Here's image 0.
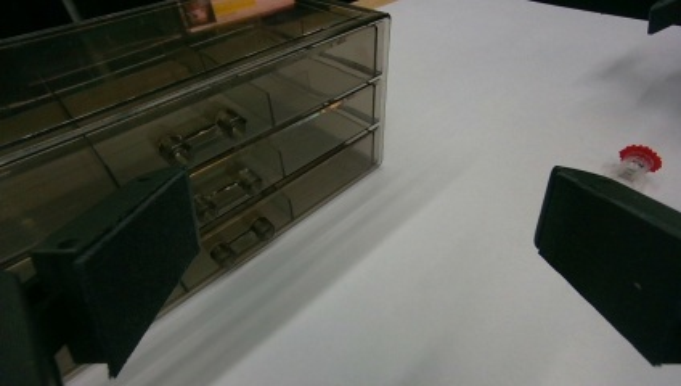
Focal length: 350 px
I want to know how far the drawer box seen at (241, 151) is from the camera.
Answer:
Roughly 6.4 in from the viewpoint.
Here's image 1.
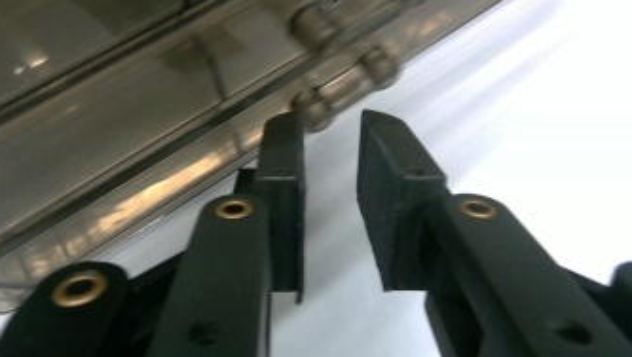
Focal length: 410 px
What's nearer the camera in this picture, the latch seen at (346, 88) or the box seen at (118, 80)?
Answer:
Looks like the box.
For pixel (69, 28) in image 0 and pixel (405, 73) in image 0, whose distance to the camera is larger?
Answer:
Pixel (405, 73) in image 0 is more distant.
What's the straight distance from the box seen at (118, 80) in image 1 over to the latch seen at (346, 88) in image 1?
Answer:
Approximately 2.3 in.
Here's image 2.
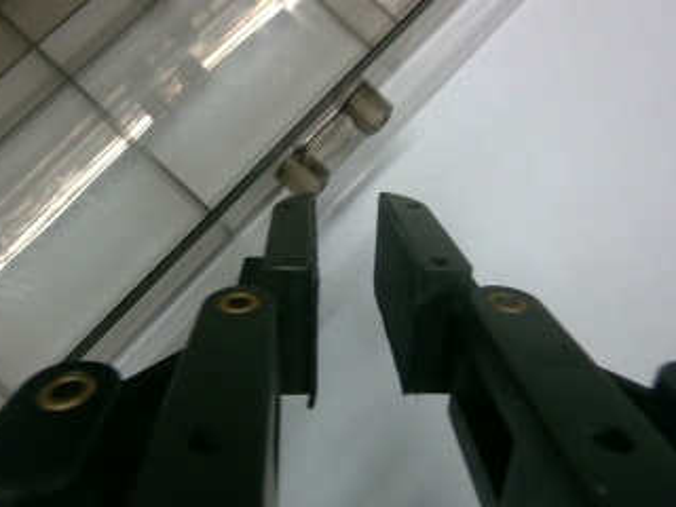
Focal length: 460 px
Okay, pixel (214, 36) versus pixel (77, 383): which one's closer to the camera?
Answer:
Pixel (77, 383), it seems.
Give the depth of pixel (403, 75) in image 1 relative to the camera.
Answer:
Around 6.0 in.
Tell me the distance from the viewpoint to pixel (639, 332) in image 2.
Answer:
5.5 in or so.
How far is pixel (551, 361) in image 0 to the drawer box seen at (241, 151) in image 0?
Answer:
Somewhere around 6.7 in.
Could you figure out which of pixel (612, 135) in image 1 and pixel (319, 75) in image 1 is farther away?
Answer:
That would be pixel (612, 135) in image 1.
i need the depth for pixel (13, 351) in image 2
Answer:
Somewhere near 4.7 in.
